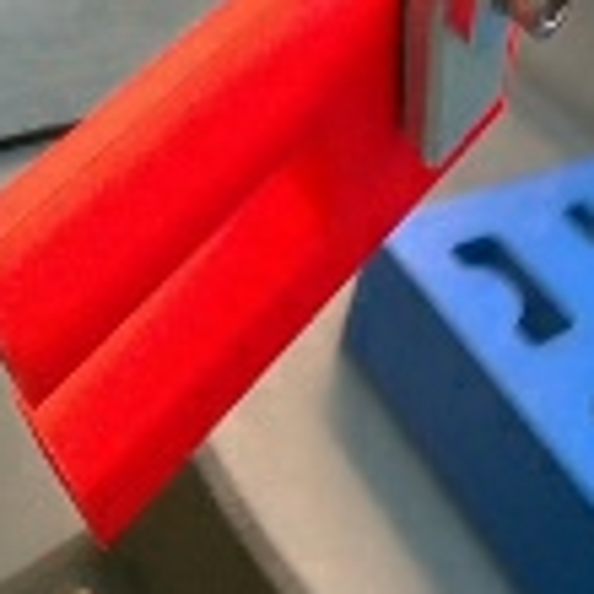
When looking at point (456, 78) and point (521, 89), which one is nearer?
point (456, 78)

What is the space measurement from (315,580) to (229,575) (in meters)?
0.07

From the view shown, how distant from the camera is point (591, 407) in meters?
0.31

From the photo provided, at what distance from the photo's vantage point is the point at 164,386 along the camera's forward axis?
13.6 centimetres

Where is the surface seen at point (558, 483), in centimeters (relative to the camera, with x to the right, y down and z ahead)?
(9.2, 4.9, 29.3)

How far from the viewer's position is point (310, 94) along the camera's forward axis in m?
0.12

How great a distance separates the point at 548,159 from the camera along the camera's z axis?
0.54 metres

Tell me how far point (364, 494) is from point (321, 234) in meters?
0.20

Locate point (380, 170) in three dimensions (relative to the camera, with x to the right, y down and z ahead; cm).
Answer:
(1.5, -1.7, 14.8)

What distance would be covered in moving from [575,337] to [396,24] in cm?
23.2

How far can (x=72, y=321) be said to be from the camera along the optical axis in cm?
11.3

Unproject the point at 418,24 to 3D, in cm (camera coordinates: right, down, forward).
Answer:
(1.9, -3.2, 12.8)

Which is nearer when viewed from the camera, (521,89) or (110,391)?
(110,391)

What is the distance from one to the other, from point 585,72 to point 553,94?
26mm

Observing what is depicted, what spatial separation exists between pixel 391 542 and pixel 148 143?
22.7 cm

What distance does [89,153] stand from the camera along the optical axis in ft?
0.37

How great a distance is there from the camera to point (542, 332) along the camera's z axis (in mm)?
360

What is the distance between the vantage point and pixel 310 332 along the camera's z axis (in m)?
0.38

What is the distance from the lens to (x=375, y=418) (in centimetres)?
35.6
